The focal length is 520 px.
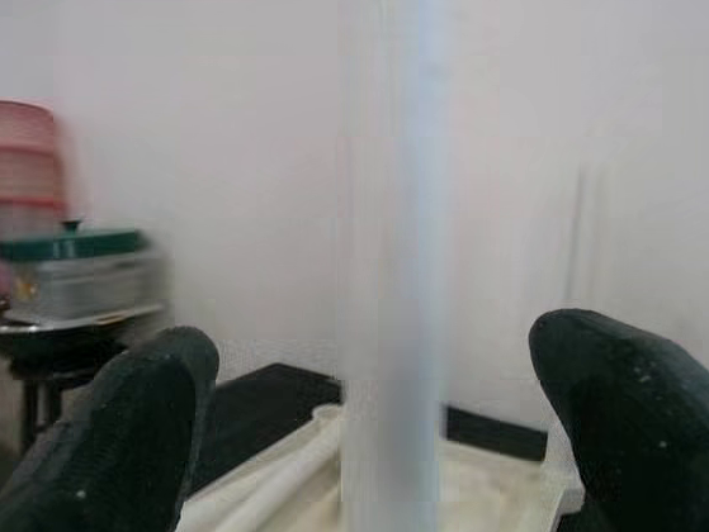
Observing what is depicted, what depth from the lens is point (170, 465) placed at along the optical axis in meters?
0.074

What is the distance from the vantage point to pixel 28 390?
0.892m

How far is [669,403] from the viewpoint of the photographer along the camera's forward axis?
0.066m

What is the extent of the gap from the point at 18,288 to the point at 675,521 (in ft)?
3.355

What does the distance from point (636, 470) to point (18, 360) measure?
1.041m

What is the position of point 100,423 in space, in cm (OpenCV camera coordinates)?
(-3.2, 2.0, 6.4)

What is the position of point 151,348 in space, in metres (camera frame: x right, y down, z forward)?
(-0.032, 0.013, 0.080)

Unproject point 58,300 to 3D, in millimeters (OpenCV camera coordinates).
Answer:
(-508, 60, 868)

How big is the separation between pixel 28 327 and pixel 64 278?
0.343 ft

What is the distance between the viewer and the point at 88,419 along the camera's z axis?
6.4cm

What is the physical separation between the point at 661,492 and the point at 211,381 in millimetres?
71

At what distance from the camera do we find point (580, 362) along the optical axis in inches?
3.37

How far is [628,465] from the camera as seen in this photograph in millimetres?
70

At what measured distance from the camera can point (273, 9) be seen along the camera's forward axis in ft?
2.584

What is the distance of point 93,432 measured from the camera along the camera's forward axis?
6.2 centimetres

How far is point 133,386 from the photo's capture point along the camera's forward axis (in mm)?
70
